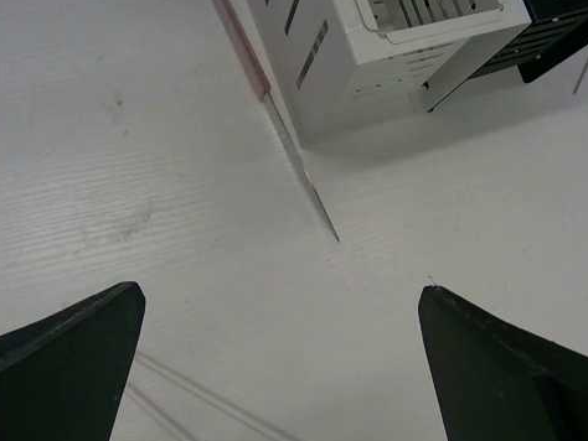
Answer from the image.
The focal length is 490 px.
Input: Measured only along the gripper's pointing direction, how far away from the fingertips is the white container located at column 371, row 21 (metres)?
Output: 0.150
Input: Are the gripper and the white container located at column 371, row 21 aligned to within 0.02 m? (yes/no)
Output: No
